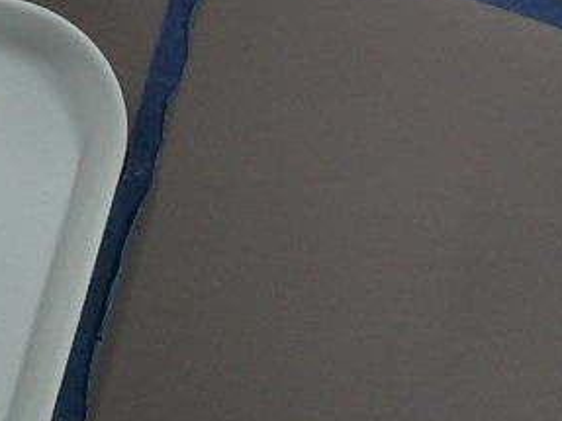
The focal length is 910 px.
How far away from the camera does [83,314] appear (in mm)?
258

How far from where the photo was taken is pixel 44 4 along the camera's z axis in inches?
9.88

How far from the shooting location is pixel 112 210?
259 mm

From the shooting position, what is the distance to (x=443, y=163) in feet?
0.926

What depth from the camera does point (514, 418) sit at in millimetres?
293

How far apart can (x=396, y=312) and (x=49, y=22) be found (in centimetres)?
13.2

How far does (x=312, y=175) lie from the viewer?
0.894ft

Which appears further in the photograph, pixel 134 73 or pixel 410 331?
pixel 410 331

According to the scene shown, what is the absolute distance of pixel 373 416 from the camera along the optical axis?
281 mm

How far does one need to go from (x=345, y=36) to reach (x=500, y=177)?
0.221 feet

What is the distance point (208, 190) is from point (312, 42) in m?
0.054

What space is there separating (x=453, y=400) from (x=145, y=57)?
0.141 m

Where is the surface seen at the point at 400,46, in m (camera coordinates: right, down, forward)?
(0.037, -0.051, 0.277)

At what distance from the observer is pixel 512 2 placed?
285mm

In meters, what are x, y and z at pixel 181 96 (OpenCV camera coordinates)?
(-0.029, -0.033, 0.262)

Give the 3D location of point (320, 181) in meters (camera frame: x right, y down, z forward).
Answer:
(0.012, -0.009, 0.273)

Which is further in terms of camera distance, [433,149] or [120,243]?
[433,149]

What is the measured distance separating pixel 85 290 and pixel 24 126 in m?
0.047

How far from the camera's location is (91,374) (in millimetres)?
260

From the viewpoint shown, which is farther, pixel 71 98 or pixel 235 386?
pixel 235 386

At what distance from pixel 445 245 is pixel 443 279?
0.010 metres
